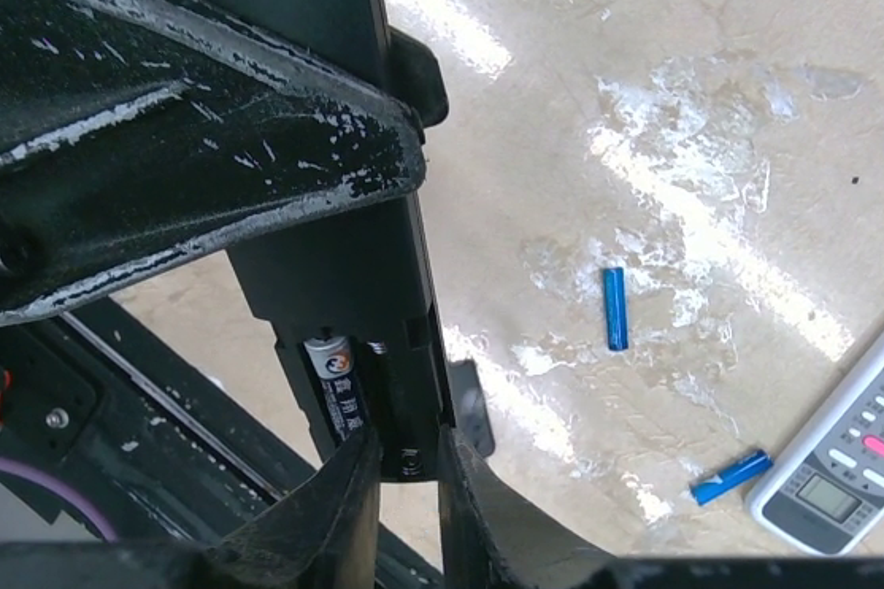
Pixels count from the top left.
Query: If the blue battery at pixel (754, 465) were nudged toward the picture's centre line, which way would it travel, right or left?
Result: left
Query: If a wipe transition reveals the image starting from the left edge, is the gripper revealed before or after the remote control?
Result: before
Query: Which side of the gripper, from the camera's view, would an incorrect description put the remote control on, right or left?
Result: left
